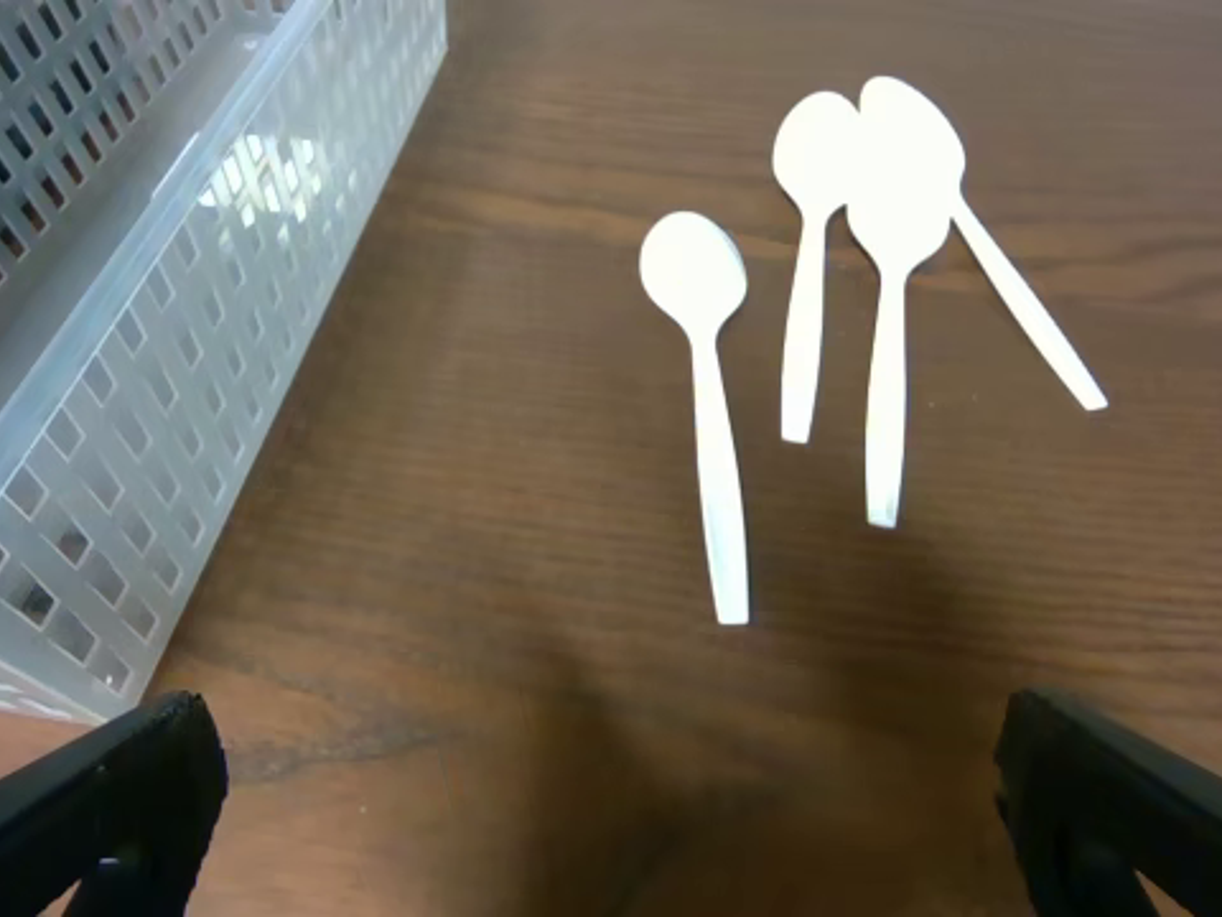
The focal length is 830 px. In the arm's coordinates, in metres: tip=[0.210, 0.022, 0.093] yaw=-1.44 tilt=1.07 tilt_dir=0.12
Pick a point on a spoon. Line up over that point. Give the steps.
Spoon: pixel (693, 276)
Where the gripper would land: (588, 907)
Offset right in the picture ≈ 0.036 m
Offset up in the picture ≈ 0.200 m
Picture right, in the arm's axes = (cos(yaw), sin(yaw)) = (cos(-1.44), sin(-1.44)) = (0.130, -0.991)
Picture up, in the arm's axes = (-sin(yaw), cos(yaw)) = (0.991, 0.130)
Move = offset right * picture right + offset up * picture up = 0.036 * (0.130, -0.991) + 0.200 * (0.991, 0.130) = (0.203, -0.010) m
New position = tip + move = (0.210, 0.022) + (0.203, -0.010) = (0.413, 0.012) m
Distance to move = sqrt(0.203^2 + (-0.010)^2) = 0.203 m
Lined up before moving (within 0.02 m)? 0.203 >= 0.02, so no
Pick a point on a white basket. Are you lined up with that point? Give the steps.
White basket: pixel (87, 169)
Where the gripper would land: (588, 907)
Offset right in the picture ≈ -0.189 m
Offset up in the picture ≈ 0.240 m
Picture right, in the arm's axes = (cos(yaw), sin(yaw)) = (cos(-1.44), sin(-1.44)) = (0.130, -0.991)
Picture up, in the arm's axes = (-sin(yaw), cos(yaw)) = (0.991, 0.130)
Move = offset right * picture right + offset up * picture up = -0.189 * (0.130, -0.991) + 0.240 * (0.991, 0.130) = (0.213, 0.218) m
New position = tip + move = (0.210, 0.022) + (0.213, 0.218) = (0.423, 0.240) m
Distance to move = sqrt(0.213^2 + 0.218^2) = 0.305 m
Lined up (within 0.02 m)? 0.305 >= 0.02, so no
